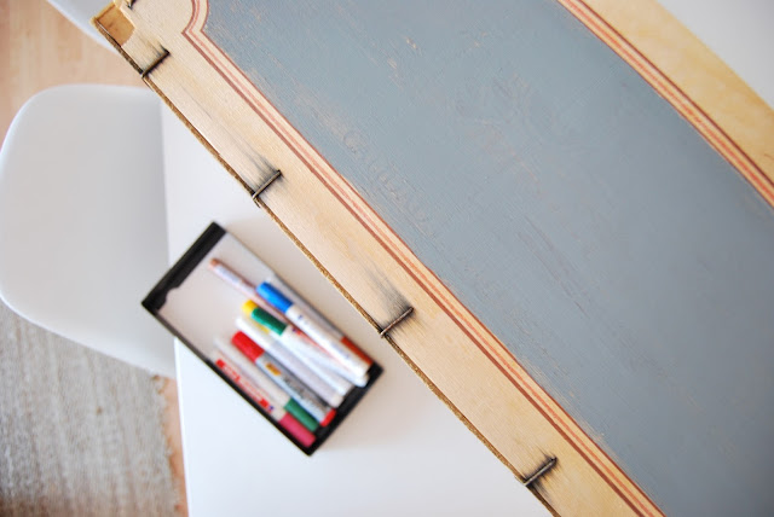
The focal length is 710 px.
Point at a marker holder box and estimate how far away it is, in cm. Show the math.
Location: (220, 312)
Edge pixels: (177, 263), (334, 430)
Size in pixels = sqrt((334 - 177)^2 + (430 - 263)^2) = 229 px
True size: about 22.2 cm
Distance = focal length * true size / size in pixels = 710 * 22.2 / 229 = 68.8 cm
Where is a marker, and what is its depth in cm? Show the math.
Location: (302, 344)
Edge pixels: (243, 305), (363, 385)
Size in pixels = sqrt((363 - 243)^2 + (385 - 305)^2) = 144 px
True size: about 13.9 cm
Distance = focal length * true size / size in pixels = 710 * 13.9 / 144 = 68.5 cm
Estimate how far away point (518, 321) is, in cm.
46.6
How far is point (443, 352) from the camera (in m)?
0.47
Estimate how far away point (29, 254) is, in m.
0.71
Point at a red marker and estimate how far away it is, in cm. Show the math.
Location: (264, 401)
Edge pixels: (212, 354), (311, 443)
Size in pixels = sqrt((311 - 212)^2 + (443 - 354)^2) = 133 px
True size: about 12.8 cm
Distance = focal length * true size / size in pixels = 710 * 12.8 / 133 = 68.3 cm
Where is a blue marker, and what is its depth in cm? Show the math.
Location: (318, 330)
Edge pixels: (259, 285), (368, 369)
Size in pixels = sqrt((368 - 259)^2 + (369 - 285)^2) = 138 px
True size: about 13.1 cm
Distance = focal length * true size / size in pixels = 710 * 13.1 / 138 = 67.4 cm
